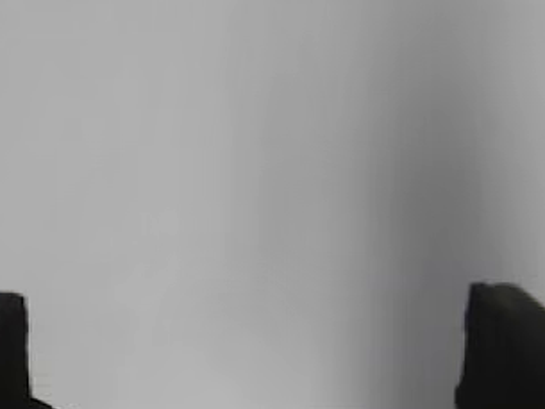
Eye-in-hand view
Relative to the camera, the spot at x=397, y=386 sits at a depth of 15.1 inches.
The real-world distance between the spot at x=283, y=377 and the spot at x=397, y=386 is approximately 1.9 inches.
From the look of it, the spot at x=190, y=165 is 15.6 inches from the camera.
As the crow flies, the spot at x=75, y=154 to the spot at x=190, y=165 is 2.1 inches.
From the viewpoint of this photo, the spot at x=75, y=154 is 15.7 inches away.
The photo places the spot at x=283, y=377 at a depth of 15.2 inches.
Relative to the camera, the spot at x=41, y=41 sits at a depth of 15.8 inches.
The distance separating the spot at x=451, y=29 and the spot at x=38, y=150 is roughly 7.7 inches.
